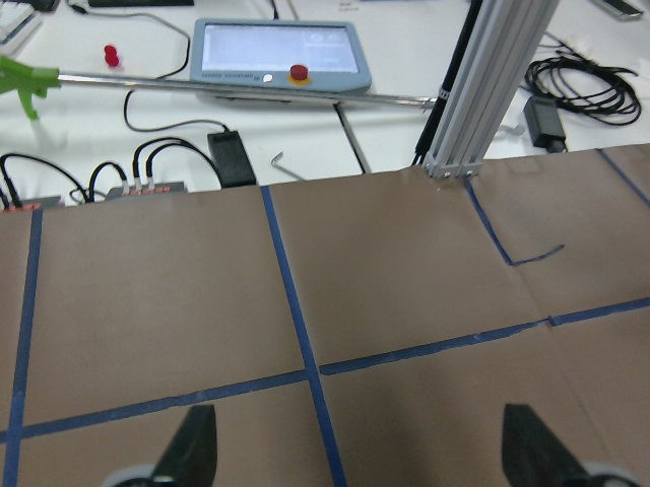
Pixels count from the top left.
(1) Depth estimate for the point at (506, 328), please. Tell me briefly.
Solution: I'd estimate 473 mm.
(2) What's the camera's distance to the point at (389, 291)? Tell me briefly.
Solution: The point at (389, 291) sits about 482 mm away.
(3) Please compare the point at (555, 448) and the point at (283, 152) and say which is nearer to the camera. Tell me briefly.
Solution: The nearer one is the point at (555, 448).
(4) Quick one: depth of the point at (278, 175)? Tell me briefly.
Solution: Around 664 mm.
(5) please estimate depth for the point at (382, 105)
Tell me briefly.
Solution: Roughly 795 mm.
(6) how far between the point at (105, 62) and the point at (278, 175)
Tell me briefly.
Solution: 376 mm
(7) Distance from the point at (506, 328) to the point at (555, 448)? Tell me briefly.
Solution: Around 378 mm.
(8) So how far away from us is the point at (105, 62) in this picture? Tell me briefly.
Solution: 774 mm from the camera.
